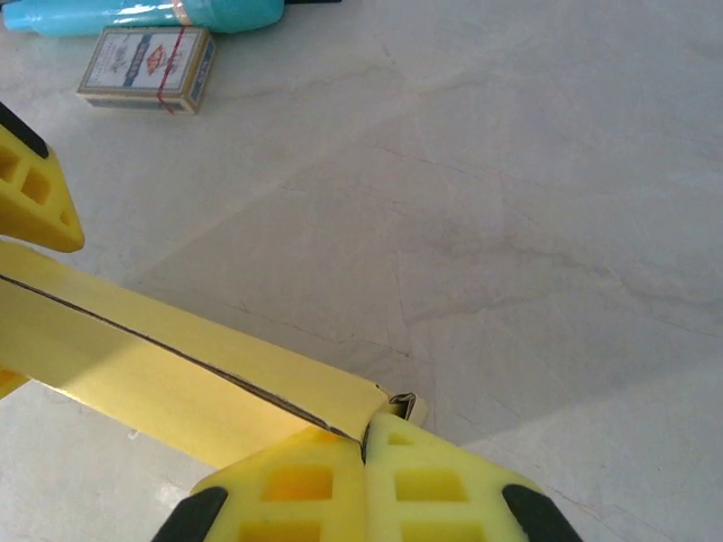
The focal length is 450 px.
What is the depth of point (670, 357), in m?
0.211
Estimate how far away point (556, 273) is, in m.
0.233
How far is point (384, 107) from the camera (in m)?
0.283
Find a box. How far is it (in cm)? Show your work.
Pixel: (144, 68)
Endpoints: (143, 111), (149, 29)
Size in the image = sqrt((149 - 143)^2 + (111 - 29)^2) = 82 px
Real size: about 6.0 cm
Depth = focal length * real size / size in the image = 450 * 6.0 / 82 = 32.9 cm
